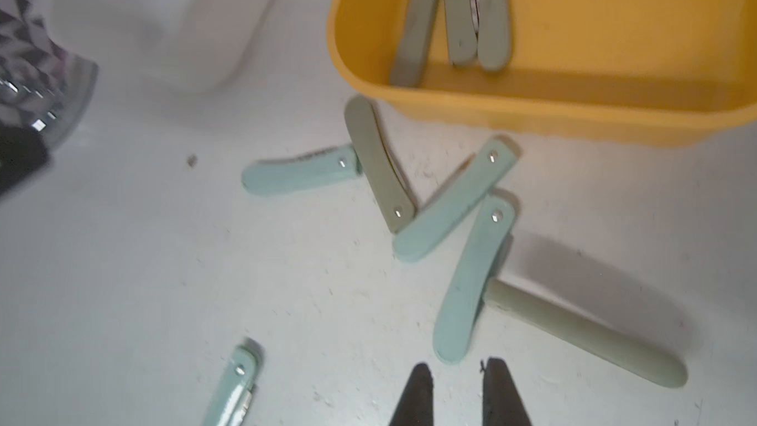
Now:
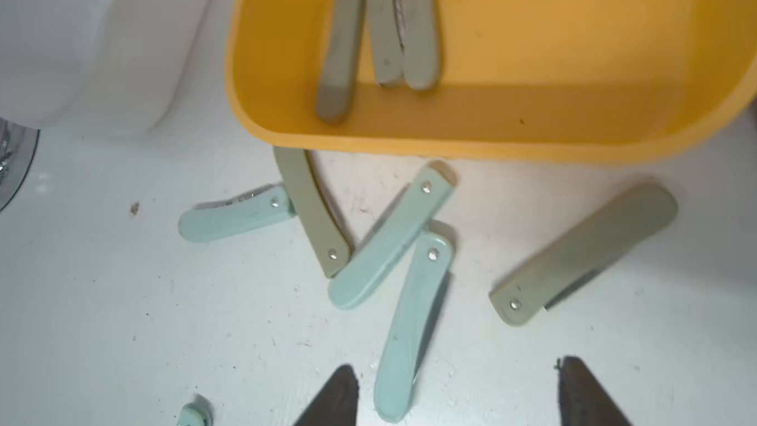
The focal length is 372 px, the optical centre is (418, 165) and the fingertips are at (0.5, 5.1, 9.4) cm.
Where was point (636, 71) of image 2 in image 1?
[689, 70]
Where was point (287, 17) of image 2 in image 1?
out of view
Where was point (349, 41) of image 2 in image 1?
[425, 22]
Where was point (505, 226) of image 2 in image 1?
[563, 195]
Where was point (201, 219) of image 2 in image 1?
[265, 174]
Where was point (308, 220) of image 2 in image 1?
[375, 179]
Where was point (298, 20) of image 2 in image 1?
out of view
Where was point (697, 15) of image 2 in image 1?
[745, 28]
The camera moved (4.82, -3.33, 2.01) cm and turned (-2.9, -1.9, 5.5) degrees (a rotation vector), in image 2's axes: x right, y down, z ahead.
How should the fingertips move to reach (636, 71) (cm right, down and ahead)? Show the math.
Match in image 1: (689, 70)
Lens distortion: small
With the camera's turn undone = (689, 70) rotated by (2.9, 1.9, -5.5) degrees = (701, 20)
Parallax in x = 701 - 636 = 65 px
Pixels from centre = 701 - 418 = 283 px
Depth = (focal length * move right - pixels from centre * move ahead) / parallax = (372 * 4.82 - 283 * 2.01) / 65 = (1793.04 - 568.83) / 65 = 1224.21 / 65 = 18.8 cm
Right of the camera: about 11.0 cm
Down from the camera: about -4.4 cm
Offset = (right, down, depth) - fingertips = (11.0, -4.4, 18.8) - (0.5, 5.1, 9.4) = (10.5, -9.5, 9.4) cm
Between the fingers? no
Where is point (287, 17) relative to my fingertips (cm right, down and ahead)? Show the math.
Match in image 1: out of view, so can't triangulate
Depth: about 23.8 cm
Right of the camera: about -8.4 cm
Down from the camera: about -8.9 cm
Offset = (right, down, depth) - fingertips = (-8.4, -8.9, 23.8) - (0.5, 5.1, 9.4) = (-8.9, -14.0, 14.4) cm
Between the fingers? no
